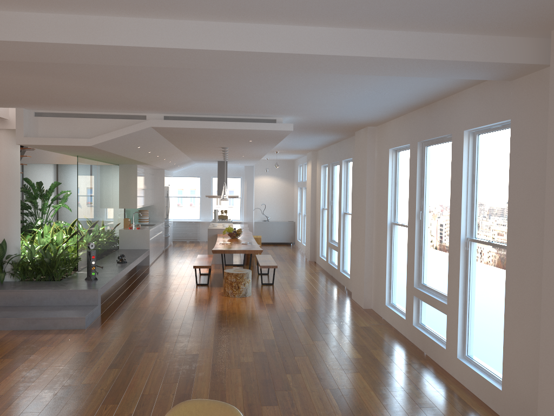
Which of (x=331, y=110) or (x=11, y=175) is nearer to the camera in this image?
(x=331, y=110)

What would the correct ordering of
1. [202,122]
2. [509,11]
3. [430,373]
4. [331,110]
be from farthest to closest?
1. [202,122]
2. [331,110]
3. [430,373]
4. [509,11]

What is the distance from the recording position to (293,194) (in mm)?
15704

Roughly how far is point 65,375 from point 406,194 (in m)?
4.37

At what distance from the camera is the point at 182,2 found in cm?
267

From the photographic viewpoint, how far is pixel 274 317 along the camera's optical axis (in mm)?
6636

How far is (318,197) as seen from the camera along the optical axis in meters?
11.5

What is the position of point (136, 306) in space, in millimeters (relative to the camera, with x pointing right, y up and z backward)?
(-2092, -1458, -7123)

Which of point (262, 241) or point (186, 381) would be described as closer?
point (186, 381)

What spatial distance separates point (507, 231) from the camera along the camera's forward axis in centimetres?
373

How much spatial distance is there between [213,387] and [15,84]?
332cm

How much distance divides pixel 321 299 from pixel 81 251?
4.07 m

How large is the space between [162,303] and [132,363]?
8.35 ft

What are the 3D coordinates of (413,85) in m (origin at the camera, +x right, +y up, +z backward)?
(1.21, 1.09, -4.26)

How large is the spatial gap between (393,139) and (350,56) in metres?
3.41

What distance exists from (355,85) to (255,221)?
11.1m

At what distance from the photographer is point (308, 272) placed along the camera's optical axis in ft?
33.8

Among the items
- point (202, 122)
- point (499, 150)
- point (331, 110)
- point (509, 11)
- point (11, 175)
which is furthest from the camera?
point (11, 175)

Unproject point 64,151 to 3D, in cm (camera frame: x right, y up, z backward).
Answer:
(-307, 82, -693)

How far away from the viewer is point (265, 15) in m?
2.86

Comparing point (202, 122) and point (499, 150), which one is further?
point (202, 122)

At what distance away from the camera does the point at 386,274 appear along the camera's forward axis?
655cm

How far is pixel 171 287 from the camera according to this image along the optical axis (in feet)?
27.8
